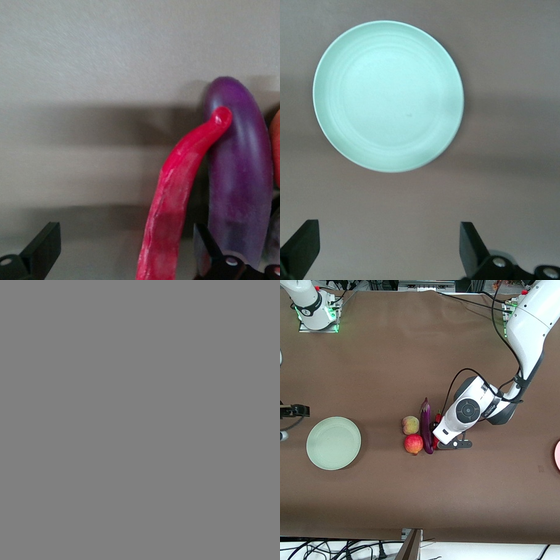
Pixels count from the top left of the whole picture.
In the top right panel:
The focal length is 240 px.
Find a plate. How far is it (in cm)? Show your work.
Location: (387, 95)
Edges: (313, 96), (464, 96)
Size in pixels = 464 − 313 = 151 px
True size ≈ 22.6 cm
Depth = focal length × true size ÷ size in pixels = 240 × 22.6 ÷ 151 = 35.9 cm
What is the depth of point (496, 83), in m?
0.356
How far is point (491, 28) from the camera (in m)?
0.332
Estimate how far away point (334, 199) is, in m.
0.450
